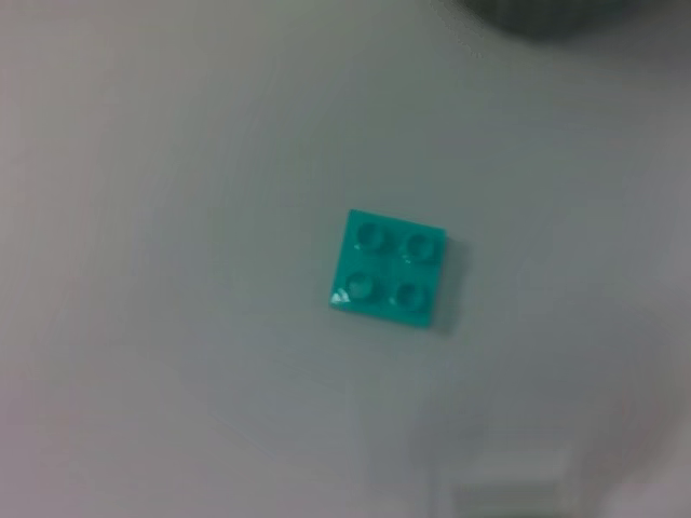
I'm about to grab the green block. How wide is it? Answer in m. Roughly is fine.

0.03 metres

